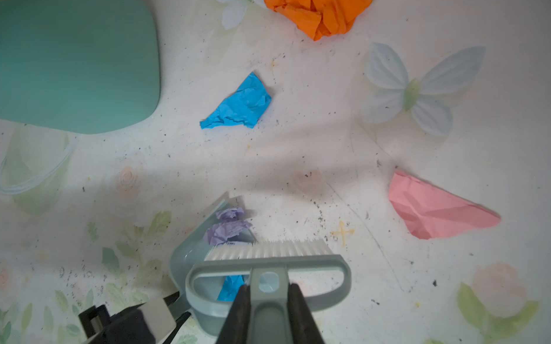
For the log: distance between the point at [367, 97] and the pink scrap at [438, 210]?
About 13.0cm, straight-line.
What's the distance to the point at [218, 235] from the camera position?
Depth: 24.7cm.
From the camera's point of view, is the point at [399, 14] or the point at [132, 99] farther away?
My answer is the point at [132, 99].
Depth to the pink scrap at [438, 210], please.
Roughly 19.8cm.
